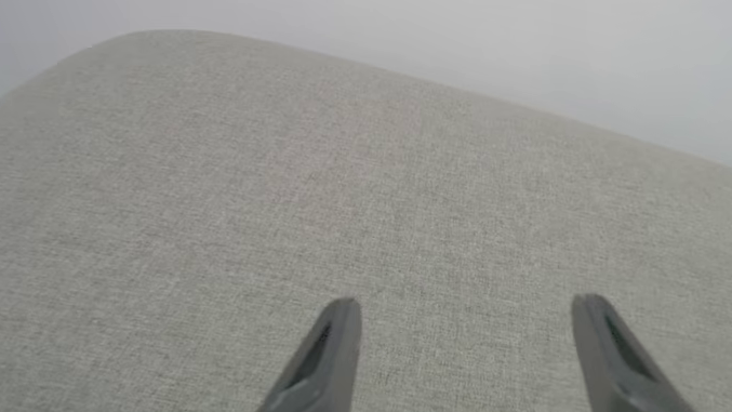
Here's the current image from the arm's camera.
From this vantage point, how far off is the point at (276, 5)? -> ~0.576 m
Please report how much more distance separates the camera from the point at (388, 95) than from the point at (587, 198). -> ~0.089 m
Can you estimate how far the point at (191, 56) is from the point at (395, 311)? -> ~0.279 m
how far is it the point at (276, 5) to the point at (407, 251) -> ~0.408 m
